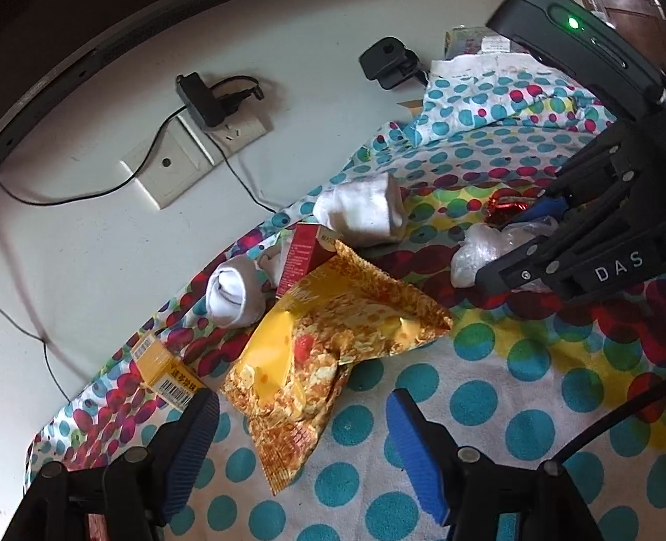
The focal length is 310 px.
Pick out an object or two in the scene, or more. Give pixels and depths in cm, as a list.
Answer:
- yellow snack bag (323,348): 14.4 cm

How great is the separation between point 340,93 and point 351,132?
0.213 ft

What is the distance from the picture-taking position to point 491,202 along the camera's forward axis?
0.768 ft

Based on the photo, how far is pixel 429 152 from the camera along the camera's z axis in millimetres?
374

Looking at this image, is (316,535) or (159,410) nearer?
(316,535)

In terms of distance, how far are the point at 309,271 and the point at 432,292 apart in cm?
8.8

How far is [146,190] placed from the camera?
0.32m

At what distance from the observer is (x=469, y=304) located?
7.08 inches

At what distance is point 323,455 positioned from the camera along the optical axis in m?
0.15

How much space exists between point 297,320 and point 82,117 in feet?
1.17

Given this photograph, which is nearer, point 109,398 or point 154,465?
point 154,465

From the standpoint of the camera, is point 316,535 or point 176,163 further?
point 176,163

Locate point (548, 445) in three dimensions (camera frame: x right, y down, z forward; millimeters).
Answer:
(98, 71, 97)

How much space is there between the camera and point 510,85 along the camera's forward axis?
325 millimetres

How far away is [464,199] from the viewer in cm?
26.0

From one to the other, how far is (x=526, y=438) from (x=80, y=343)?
0.47 meters

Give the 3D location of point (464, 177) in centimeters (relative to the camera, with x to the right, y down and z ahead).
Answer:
(13.8, -10.0, 29.8)

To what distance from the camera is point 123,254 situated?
0.32 meters
